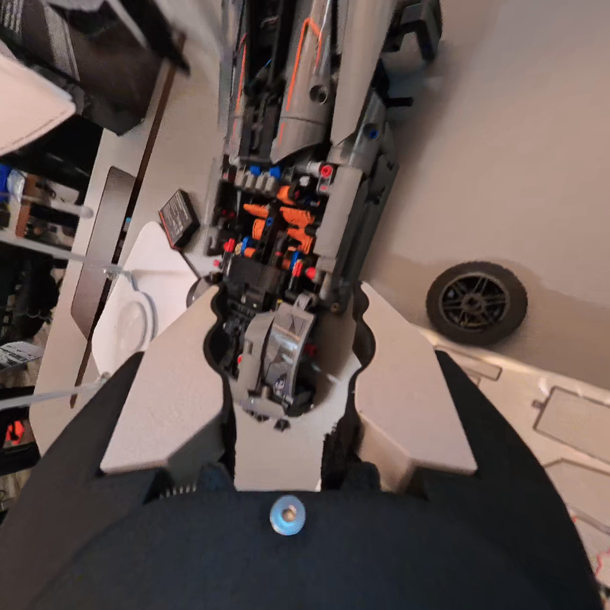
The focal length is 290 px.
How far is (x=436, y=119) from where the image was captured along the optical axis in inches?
7.15

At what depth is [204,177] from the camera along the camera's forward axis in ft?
0.99

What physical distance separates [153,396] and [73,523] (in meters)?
0.03

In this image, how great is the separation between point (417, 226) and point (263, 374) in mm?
133

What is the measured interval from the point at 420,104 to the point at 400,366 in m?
0.18

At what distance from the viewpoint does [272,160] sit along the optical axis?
162 millimetres

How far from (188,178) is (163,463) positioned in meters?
0.32

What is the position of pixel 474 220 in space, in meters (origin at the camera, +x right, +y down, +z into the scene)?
(0.092, -0.046, 0.165)

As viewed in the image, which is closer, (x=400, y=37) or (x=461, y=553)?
(x=461, y=553)

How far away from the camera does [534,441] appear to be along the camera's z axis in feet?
0.47

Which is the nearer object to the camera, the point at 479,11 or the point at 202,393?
the point at 202,393

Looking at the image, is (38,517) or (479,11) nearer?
(38,517)

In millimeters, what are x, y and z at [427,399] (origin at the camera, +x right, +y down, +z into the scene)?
(31, 24, 75)

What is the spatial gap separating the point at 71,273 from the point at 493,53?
0.61 meters

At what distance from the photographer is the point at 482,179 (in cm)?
16.5

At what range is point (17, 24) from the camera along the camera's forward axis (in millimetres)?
271

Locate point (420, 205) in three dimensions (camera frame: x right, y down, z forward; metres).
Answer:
(0.069, -0.060, 0.181)

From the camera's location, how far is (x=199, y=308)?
109mm

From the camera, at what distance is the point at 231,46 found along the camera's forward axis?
0.18 m

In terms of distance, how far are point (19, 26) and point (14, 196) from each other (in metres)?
1.39

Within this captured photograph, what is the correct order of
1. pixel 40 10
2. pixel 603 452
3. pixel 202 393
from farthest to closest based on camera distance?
pixel 40 10, pixel 603 452, pixel 202 393

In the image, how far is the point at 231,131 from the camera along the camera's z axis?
177 mm

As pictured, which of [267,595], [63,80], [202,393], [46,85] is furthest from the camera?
[63,80]
